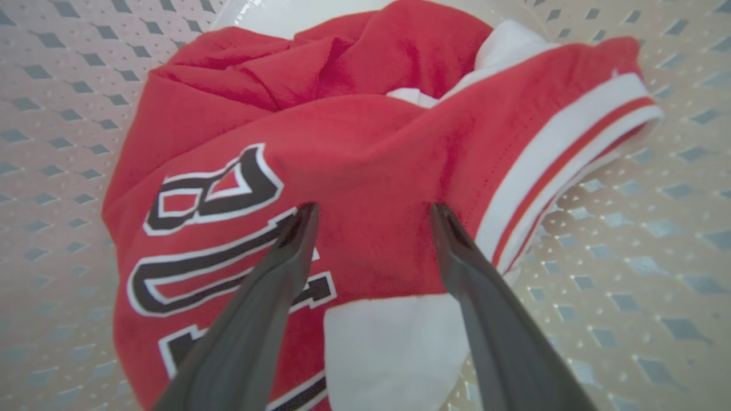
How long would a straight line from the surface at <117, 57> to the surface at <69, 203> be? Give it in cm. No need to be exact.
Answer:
7
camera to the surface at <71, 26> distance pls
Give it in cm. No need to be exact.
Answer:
10
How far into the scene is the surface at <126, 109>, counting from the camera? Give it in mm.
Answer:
127
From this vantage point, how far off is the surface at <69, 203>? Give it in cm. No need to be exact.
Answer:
11
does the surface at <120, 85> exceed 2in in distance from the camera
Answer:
Yes.
